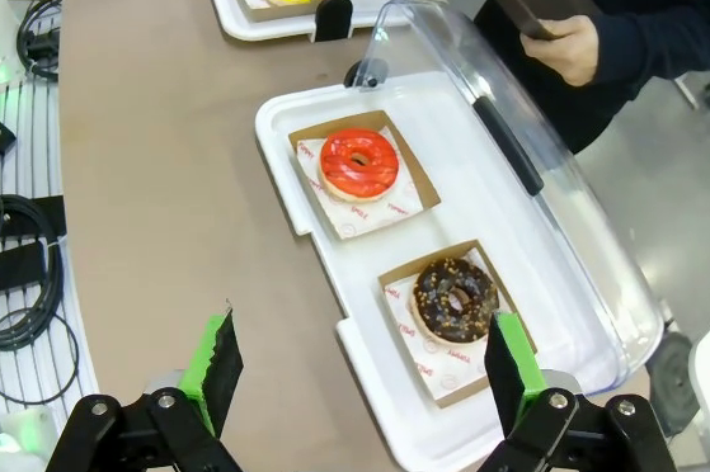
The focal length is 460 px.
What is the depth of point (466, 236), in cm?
52.5
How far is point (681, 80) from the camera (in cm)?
255.6
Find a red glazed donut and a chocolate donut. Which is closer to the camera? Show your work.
Red glazed donut: at (358, 166), depth ≈ 50.5 cm
Chocolate donut: at (455, 300), depth ≈ 45.0 cm
Comparison: 45.0 < 50.5
Closer to the camera: chocolate donut
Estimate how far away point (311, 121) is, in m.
0.548
